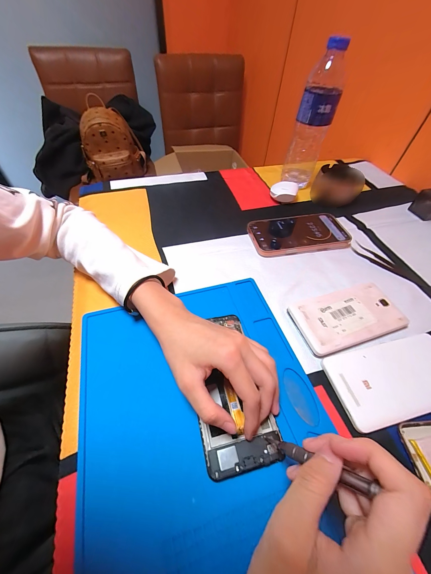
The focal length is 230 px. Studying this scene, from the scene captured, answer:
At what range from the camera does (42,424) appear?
0.35m

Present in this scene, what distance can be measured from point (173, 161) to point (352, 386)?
1.13m

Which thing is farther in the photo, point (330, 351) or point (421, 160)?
point (421, 160)

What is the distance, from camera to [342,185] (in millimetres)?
470

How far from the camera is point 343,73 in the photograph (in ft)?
1.23

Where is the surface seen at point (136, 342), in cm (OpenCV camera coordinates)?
(-9.1, 6.4, 26.7)

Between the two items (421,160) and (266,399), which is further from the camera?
(421,160)

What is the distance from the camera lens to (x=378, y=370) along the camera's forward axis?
255 mm

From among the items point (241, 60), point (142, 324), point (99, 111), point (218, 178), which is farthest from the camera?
point (241, 60)

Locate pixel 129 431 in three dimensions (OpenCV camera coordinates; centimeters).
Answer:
(-7.9, 13.4, 21.4)

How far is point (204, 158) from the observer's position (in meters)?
1.08

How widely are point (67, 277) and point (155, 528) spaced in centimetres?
168.1

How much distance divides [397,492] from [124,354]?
239 millimetres

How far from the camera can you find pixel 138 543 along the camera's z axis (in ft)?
0.57

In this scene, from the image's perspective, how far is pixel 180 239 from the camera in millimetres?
385

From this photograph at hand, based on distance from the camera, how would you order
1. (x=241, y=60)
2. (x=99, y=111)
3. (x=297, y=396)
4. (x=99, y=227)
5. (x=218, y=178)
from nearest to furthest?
1. (x=297, y=396)
2. (x=99, y=227)
3. (x=218, y=178)
4. (x=99, y=111)
5. (x=241, y=60)

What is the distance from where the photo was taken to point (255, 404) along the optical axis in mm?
191

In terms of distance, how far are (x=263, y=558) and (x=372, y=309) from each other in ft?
0.92

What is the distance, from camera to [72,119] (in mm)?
998

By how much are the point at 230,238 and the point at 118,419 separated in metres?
0.29

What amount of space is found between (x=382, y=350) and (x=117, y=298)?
31.2 centimetres

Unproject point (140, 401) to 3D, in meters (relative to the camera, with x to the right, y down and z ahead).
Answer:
(-0.074, 0.114, 0.230)

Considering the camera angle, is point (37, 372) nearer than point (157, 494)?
No
